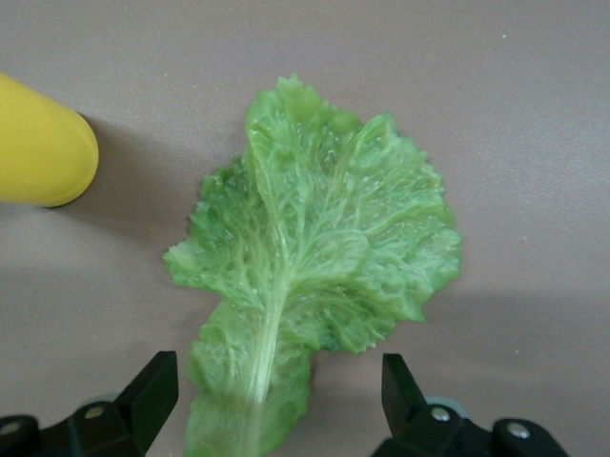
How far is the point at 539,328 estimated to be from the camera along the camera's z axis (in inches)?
6.64

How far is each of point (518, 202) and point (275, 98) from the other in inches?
4.68

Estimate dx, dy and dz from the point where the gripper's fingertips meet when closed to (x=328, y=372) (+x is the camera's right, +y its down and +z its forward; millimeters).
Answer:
(20, 6, 6)

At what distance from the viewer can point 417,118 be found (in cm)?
16.9

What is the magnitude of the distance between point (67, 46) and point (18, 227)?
0.089m

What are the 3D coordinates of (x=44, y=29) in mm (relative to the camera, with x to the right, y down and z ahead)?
(-124, -94, 172)

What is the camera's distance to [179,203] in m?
0.171

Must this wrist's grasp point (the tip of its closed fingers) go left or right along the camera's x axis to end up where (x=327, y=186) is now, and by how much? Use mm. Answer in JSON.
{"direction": "right", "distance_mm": 19}

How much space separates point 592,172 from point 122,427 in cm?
21.0

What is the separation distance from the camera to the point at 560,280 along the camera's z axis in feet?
0.552

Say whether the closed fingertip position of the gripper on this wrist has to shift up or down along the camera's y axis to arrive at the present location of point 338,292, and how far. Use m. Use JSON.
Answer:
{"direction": "up", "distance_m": 0.033}

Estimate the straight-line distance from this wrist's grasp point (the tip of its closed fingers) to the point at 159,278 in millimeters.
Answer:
70

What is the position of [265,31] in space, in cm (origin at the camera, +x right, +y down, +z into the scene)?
(-2.0, -9.2, 17.0)

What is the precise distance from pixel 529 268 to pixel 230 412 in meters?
0.145

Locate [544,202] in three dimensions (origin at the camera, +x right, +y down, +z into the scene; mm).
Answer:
(109, -13, 168)

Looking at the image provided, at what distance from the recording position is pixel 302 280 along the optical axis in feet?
0.489

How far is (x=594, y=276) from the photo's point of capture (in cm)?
16.8

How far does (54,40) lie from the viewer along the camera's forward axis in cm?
17.2

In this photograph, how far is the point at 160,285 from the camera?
17.2 centimetres

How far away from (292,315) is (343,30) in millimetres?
131

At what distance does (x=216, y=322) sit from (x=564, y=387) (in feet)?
0.528

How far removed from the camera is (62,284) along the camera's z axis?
0.566 feet
